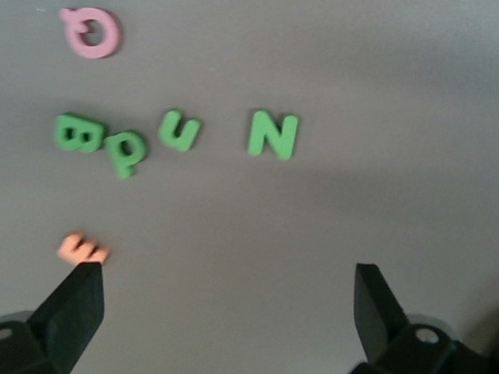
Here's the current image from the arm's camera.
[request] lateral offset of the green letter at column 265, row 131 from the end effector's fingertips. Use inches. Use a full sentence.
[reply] The off-center distance of the green letter at column 265, row 131 from the gripper centerline is 0.7 inches right.
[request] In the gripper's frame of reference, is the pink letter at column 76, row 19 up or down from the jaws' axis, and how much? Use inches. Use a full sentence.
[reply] The up/down offset of the pink letter at column 76, row 19 from the tool axis, in the gripper's own frame, is 4.8 inches up.
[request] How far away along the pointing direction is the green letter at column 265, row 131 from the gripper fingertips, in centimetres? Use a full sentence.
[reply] The green letter at column 265, row 131 lies ahead of the gripper tips, along the gripper axis, by 13.5 centimetres.
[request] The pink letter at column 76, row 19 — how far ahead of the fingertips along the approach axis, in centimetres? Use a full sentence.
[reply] For the fingertips to be even with the pink letter at column 76, row 19, the arm must advance 12.1 centimetres.
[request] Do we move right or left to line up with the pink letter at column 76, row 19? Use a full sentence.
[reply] The lateral correction needed for the pink letter at column 76, row 19 is to the left.
